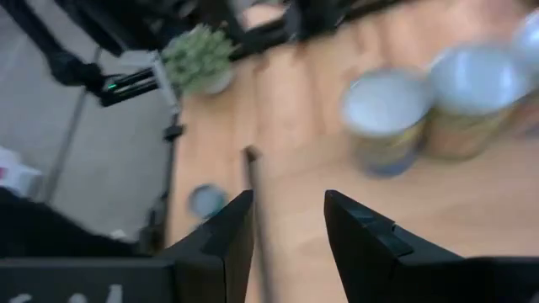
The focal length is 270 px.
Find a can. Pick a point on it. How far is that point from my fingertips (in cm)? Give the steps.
Where the fingertips would meet: pixel (293, 200), depth ~ 10.9 cm
Can: pixel (388, 97), depth ~ 23.5 cm
Ahead = object depth - fingertip depth = 23.5 - 10.9 = 12.6 cm
Right of the fingertips ~ 9.4 cm
Down from the fingertips ~ -6.7 cm
Straight-line distance = sqrt(ahead**2 + right**2 + down**2) = sqrt(12.6**2 + 9.4**2 + (-6.7)**2) = 17.1 cm
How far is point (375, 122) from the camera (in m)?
0.228
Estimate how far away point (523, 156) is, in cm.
26.0
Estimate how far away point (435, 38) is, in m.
0.518
